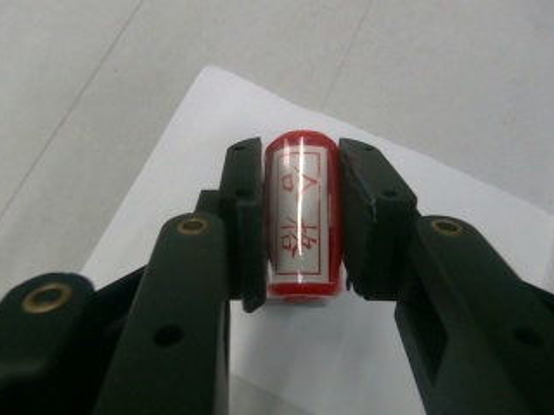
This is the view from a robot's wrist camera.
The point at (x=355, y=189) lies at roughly 9.5 centimeters from the camera.
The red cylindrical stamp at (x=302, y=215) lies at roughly 10.3 centimeters from the camera.
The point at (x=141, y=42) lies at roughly 15.8 centimeters from the camera.
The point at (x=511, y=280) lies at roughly 6.4 centimeters from the camera.
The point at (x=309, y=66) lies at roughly 15.8 centimeters from the camera.
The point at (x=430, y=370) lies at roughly 7.2 centimeters from the camera.
